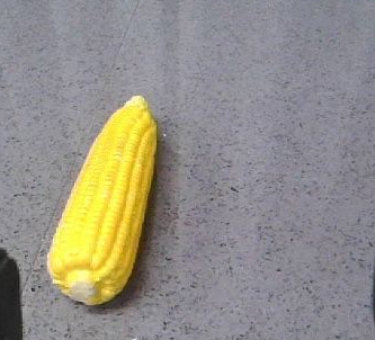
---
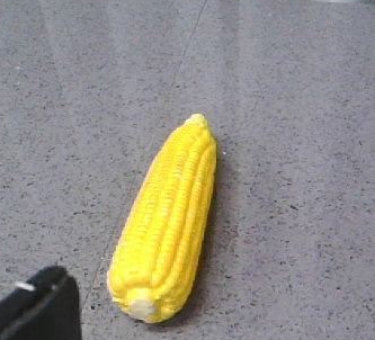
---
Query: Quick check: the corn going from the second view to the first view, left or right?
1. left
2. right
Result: 1
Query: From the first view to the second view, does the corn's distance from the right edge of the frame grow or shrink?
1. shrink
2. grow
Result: 1
